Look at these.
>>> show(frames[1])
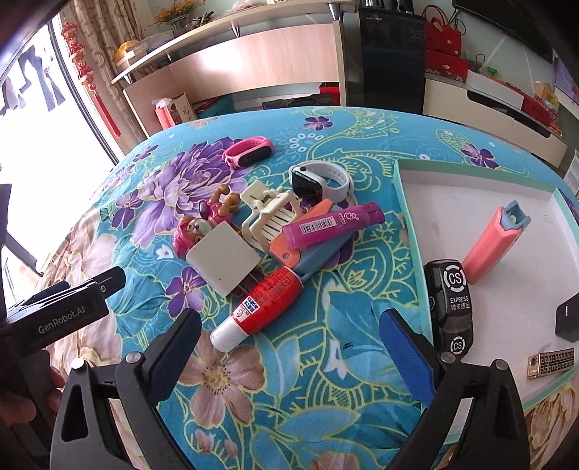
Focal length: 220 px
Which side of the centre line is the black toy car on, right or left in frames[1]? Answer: right
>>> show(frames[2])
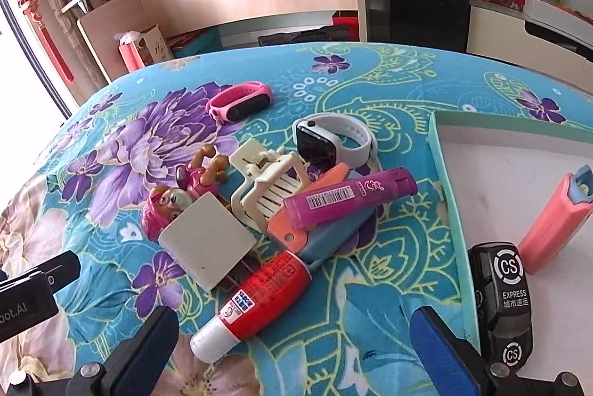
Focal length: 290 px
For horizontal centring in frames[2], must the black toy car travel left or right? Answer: left
